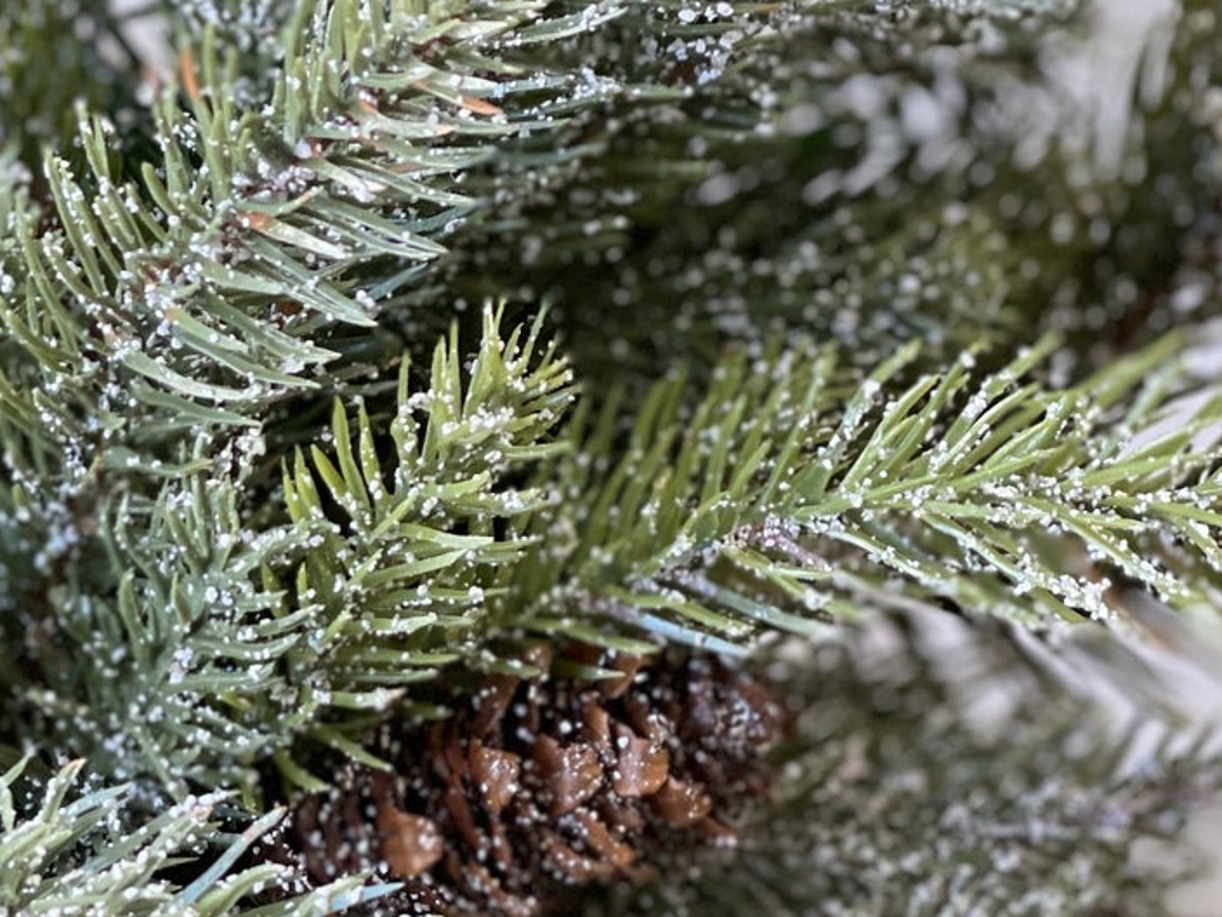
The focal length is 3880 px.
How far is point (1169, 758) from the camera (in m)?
0.389
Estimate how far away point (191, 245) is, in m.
0.308
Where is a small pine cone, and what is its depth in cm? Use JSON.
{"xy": [544, 791], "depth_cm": 32.2}
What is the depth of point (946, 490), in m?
0.304
